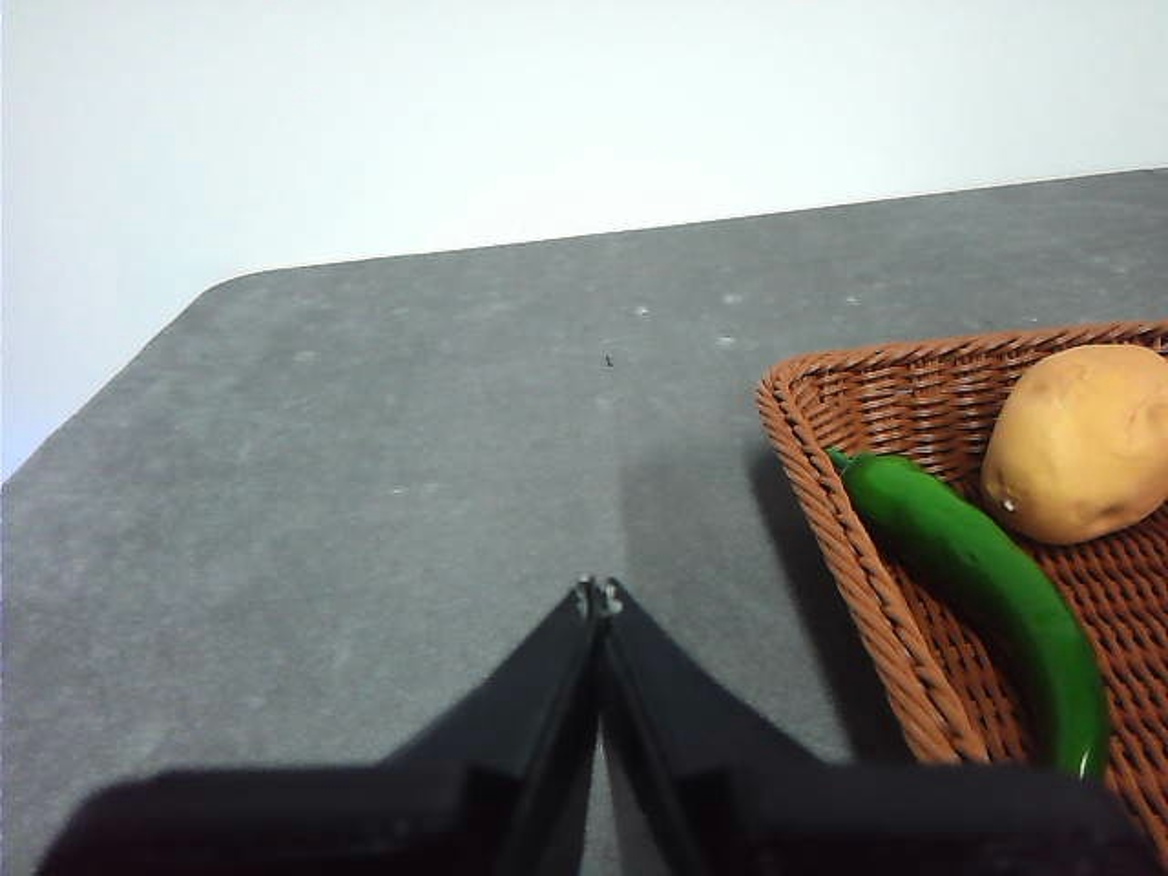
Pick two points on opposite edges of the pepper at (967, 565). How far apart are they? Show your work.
True size ~ 12.6 cm
Edge pixels: (886, 454), (1108, 758)
Apparent size = sqrt((1108 - 886)**2 + (758 - 454)**2) = 376 px
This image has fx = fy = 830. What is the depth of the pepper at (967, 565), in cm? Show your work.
Distance = focal length * true size / apparent size = 830 * 12.6 / 376 = 27.8 cm
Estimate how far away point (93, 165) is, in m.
0.701
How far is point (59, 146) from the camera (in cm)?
69.2
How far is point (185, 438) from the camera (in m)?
0.486
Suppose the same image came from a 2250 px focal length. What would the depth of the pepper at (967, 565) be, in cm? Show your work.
Distance = focal length * true size / apparent size = 2250 * 12.6 / 376 = 75.4 cm
